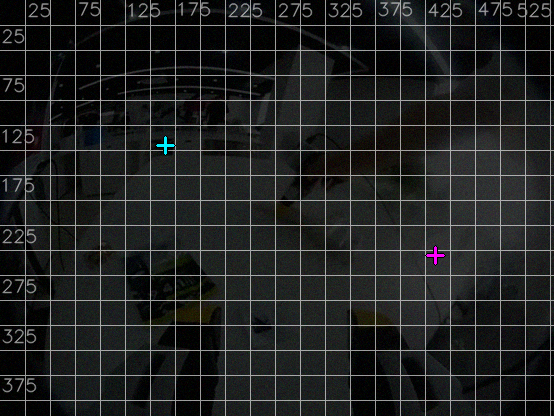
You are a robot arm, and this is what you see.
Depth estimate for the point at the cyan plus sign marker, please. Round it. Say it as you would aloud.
Three hundred seven centimetres
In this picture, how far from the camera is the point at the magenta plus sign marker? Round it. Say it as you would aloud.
Forty-nine centimetres
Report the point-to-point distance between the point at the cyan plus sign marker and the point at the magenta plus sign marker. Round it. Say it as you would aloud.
Four hundred forty-five centimetres
